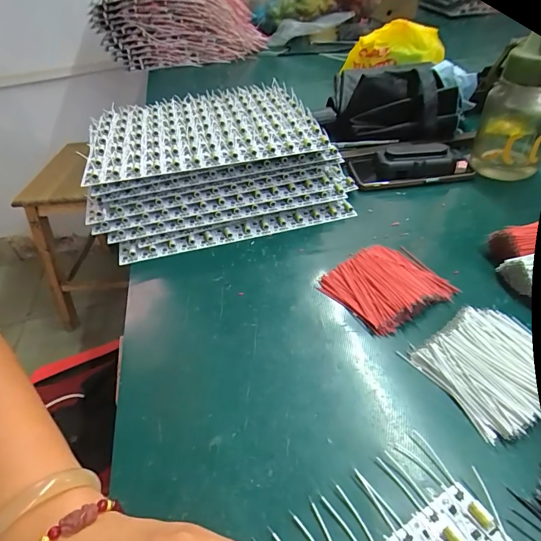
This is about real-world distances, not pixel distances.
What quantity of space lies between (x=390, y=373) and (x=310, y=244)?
18.2 cm

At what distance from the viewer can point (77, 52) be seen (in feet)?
3.48

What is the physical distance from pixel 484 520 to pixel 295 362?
0.16m

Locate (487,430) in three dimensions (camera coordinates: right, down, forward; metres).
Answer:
(0.155, 0.114, 0.270)

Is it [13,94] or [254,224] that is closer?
[254,224]

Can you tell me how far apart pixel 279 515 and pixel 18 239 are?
1.64 meters

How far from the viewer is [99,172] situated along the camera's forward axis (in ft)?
1.43

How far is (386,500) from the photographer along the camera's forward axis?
24.3 cm

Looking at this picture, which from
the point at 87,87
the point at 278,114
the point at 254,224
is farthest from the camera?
the point at 87,87

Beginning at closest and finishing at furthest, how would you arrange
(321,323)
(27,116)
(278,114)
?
(321,323)
(278,114)
(27,116)

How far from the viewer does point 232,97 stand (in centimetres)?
61.9

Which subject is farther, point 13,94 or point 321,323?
point 13,94

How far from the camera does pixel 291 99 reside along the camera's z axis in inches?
22.24

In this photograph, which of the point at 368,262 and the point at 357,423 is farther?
the point at 368,262

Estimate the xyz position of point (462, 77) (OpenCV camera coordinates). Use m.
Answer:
(0.292, -0.293, 0.576)

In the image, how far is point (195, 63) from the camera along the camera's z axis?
1001 millimetres

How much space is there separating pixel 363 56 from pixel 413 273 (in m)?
0.56

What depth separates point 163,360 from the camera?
1.087 feet

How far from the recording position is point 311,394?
29.9cm

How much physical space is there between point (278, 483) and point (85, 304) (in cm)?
125.3

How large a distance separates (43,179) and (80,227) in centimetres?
62.9

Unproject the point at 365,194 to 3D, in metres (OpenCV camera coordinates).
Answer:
(0.127, -0.102, 0.509)

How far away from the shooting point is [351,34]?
3.330ft
